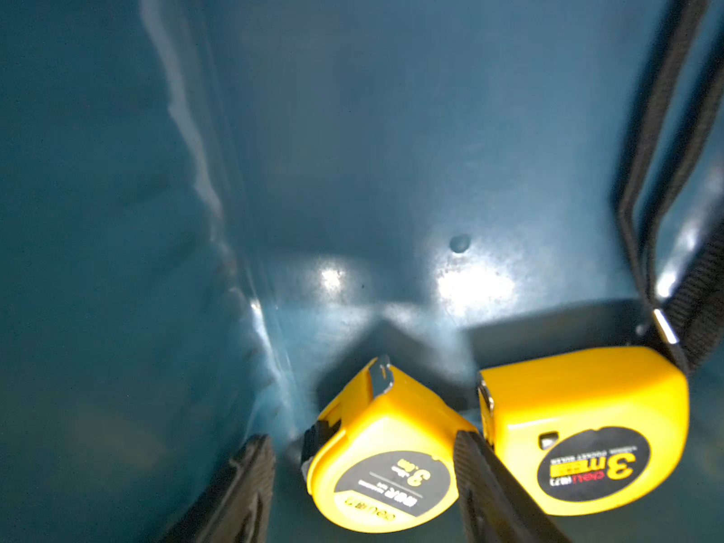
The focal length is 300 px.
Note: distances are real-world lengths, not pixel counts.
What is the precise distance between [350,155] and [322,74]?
0.017m

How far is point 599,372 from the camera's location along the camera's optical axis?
0.311 ft

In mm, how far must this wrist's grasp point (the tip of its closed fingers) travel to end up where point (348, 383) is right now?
19

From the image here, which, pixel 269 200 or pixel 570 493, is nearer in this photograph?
pixel 269 200

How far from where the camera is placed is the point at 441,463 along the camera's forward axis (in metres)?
0.094

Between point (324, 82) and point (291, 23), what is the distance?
1.2cm

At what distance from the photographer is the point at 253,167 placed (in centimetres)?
7.2

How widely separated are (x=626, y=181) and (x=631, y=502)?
101 mm

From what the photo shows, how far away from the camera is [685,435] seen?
0.095 m

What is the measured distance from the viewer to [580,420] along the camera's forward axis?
0.088m

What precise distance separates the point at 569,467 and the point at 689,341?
0.050 m

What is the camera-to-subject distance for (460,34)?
0.064m

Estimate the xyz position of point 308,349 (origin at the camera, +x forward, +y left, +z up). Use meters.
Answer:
(0.101, 0.018, -0.024)

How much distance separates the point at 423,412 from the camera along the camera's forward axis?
0.092 m

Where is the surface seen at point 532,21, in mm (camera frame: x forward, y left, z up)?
(64, -35, 48)

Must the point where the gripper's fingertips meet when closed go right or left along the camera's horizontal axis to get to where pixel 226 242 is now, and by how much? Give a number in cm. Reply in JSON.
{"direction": "left", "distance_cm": 3.2}

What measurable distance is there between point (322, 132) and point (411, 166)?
23mm

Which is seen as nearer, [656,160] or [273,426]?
[656,160]

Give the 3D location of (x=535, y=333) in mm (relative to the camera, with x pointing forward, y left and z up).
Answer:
(104, -58, -19)

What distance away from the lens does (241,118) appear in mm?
68

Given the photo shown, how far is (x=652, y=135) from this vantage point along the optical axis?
76 mm

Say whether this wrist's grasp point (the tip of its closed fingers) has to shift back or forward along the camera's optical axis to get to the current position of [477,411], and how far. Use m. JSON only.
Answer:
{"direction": "forward", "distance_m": 0.021}

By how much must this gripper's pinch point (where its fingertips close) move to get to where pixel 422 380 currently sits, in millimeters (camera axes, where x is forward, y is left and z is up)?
(14, -25, 14)

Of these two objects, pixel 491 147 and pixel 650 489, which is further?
pixel 650 489
